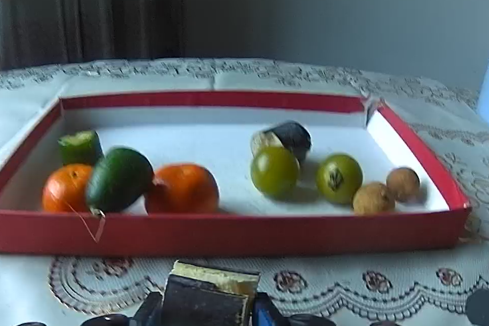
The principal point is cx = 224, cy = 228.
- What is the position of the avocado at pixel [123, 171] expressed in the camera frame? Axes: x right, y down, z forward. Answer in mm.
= (-46, -20, 197)
